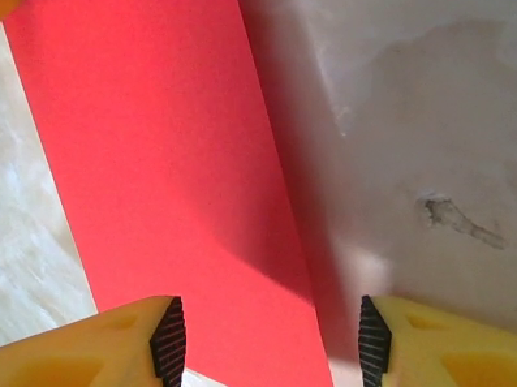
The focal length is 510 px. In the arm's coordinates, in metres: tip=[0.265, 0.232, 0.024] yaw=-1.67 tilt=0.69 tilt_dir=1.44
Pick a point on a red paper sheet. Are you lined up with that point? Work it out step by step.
Red paper sheet: at (129, 42)
Going straight down, the gripper lands at: (318, 278)
Error right in the image ≈ -0.049 m
Error up in the image ≈ 0.040 m
Image right, in the arm's axes = (cos(yaw), sin(yaw)) = (cos(-1.67), sin(-1.67)) = (-0.099, -0.995)
Image up, in the arm's axes = (-sin(yaw), cos(yaw)) = (0.995, -0.099)
Move = error right · image right + error up · image up = -0.049 · (-0.099, -0.995) + 0.040 · (0.995, -0.099) = (0.045, 0.045) m
Goal = tip + move = (0.265, 0.232) + (0.045, 0.045) = (0.310, 0.277) m
Length of the move = √(0.045² + 0.045²) = 0.064 m
Lined up (within 0.02 m)? 0.064 ≥ 0.02, so no
